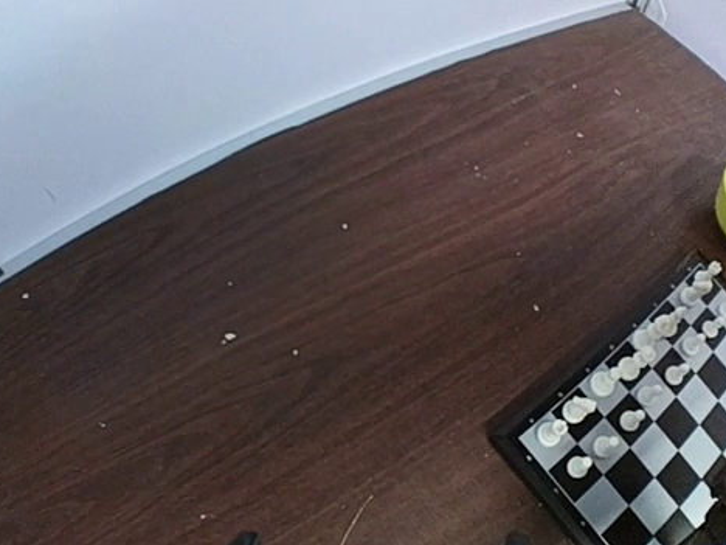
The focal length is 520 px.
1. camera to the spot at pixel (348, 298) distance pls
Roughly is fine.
425 mm
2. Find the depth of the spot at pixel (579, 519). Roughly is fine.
320 mm
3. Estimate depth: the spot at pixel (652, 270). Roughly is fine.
440 mm
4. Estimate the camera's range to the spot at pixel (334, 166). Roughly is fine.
495 mm
